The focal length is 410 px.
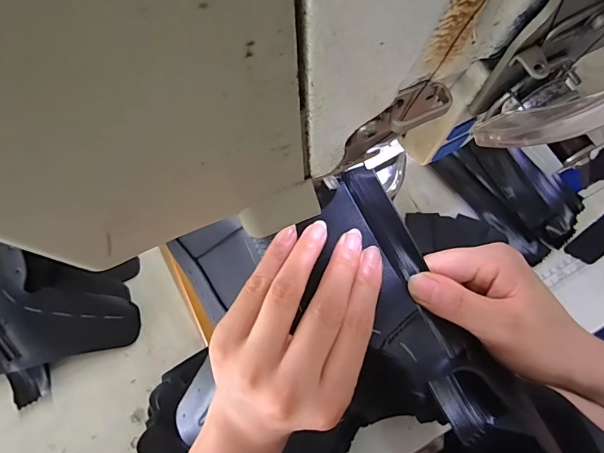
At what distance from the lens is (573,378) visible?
0.713 ft

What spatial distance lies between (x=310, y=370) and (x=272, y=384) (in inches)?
0.76

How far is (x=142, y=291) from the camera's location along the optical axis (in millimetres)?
438

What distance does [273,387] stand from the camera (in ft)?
0.661

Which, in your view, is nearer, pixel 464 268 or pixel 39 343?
pixel 464 268

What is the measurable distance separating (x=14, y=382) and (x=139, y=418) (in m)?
0.120

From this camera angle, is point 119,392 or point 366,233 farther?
point 119,392

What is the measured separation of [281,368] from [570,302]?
0.335 m

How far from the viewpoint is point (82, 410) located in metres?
0.403

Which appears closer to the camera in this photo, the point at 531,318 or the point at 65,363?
the point at 531,318

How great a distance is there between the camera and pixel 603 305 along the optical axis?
37.9 cm

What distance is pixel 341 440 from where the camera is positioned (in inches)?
13.33

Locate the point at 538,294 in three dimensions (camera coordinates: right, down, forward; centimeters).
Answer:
(13.5, 3.8, 22.0)

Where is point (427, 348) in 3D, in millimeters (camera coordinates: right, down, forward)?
(71, 67, 221)

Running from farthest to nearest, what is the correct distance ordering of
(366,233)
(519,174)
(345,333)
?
(519,174) > (366,233) > (345,333)

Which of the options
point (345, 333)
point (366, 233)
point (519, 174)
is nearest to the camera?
point (345, 333)

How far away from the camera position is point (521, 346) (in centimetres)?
21.1

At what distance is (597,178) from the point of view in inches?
16.69

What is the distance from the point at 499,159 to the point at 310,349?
31.7 cm

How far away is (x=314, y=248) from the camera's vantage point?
0.745 feet

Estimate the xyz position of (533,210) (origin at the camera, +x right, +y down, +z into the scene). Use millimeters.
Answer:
(241, -17, 396)

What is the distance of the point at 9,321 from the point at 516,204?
19.63 inches

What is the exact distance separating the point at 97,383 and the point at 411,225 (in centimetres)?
33.0
